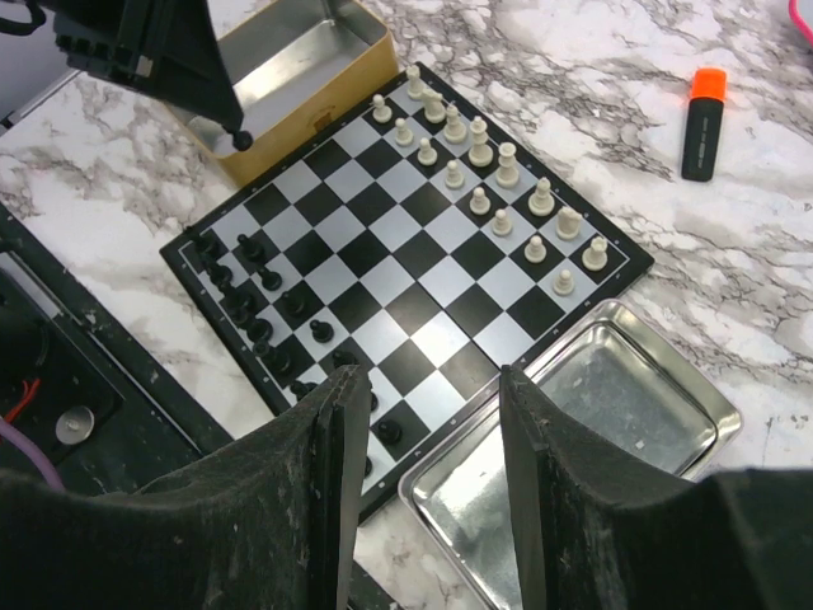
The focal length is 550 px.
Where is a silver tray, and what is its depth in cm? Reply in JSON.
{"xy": [615, 375], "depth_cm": 39.1}
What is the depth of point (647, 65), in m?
0.493
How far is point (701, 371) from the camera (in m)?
0.388
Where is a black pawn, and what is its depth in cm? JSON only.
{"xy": [323, 333], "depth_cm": 40.1}
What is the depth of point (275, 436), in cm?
9.5
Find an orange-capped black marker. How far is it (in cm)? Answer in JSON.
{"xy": [708, 85], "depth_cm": 45.8}
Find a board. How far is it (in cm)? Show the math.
Position in the image: (427, 291)
Opposite edges: (257, 389), (532, 156)
Span in pixels = sqrt((532 - 257)**2 + (389 - 156)**2) = 360 px
Physical span ~ 28.0 cm
Depth = focal length * physical span / span in pixels = 550 * 28.0 / 360 = 42.8 cm
